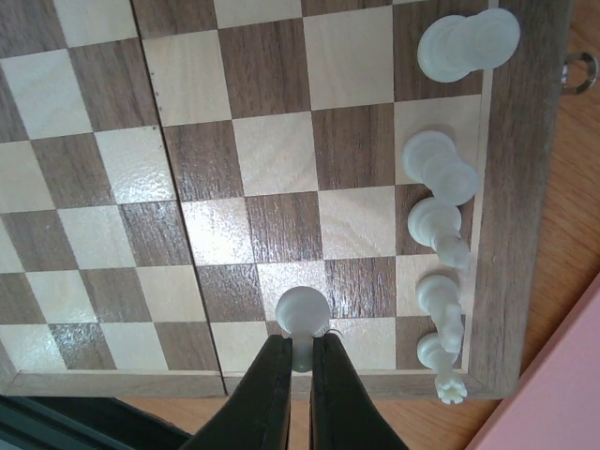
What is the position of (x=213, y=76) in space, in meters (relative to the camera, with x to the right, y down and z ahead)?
(-0.032, -0.054, 0.132)

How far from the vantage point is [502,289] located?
15.4 centimetres

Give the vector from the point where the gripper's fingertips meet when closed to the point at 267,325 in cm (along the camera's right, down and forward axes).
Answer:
(-1.7, 1.4, 7.8)

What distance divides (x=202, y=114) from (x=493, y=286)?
0.448 feet

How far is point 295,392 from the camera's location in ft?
0.615

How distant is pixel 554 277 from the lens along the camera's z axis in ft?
0.574

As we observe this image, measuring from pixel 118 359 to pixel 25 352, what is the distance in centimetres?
5.5

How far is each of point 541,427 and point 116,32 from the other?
0.286 m

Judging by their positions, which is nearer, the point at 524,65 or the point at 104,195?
the point at 524,65

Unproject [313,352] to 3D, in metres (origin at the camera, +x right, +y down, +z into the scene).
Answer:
(0.003, 0.030, 0.085)

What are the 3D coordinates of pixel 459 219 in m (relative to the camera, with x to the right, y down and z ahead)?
(0.060, -0.002, 0.138)

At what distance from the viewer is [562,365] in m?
0.180

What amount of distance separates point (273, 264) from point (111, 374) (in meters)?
0.118

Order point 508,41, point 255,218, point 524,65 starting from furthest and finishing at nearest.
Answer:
1. point 255,218
2. point 524,65
3. point 508,41

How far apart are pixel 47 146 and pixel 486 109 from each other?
17.1cm

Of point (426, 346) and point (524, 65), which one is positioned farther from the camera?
point (426, 346)

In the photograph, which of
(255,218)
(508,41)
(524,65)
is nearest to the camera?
(508,41)

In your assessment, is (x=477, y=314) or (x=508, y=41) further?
(x=477, y=314)

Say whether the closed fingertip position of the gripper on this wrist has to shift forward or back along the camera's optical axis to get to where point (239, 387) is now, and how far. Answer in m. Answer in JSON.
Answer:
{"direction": "back", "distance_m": 0.033}

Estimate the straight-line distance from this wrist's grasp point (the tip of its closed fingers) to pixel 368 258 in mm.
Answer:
68

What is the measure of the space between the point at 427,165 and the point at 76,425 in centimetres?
29.3

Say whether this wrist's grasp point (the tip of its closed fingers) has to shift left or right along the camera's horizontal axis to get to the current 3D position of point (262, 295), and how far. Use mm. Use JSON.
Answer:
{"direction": "left", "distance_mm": 18}

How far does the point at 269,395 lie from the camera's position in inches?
2.38

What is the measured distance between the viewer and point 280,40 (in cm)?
12.6

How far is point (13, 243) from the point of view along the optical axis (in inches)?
6.74

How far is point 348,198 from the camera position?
0.475 ft

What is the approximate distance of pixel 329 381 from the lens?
0.215 feet
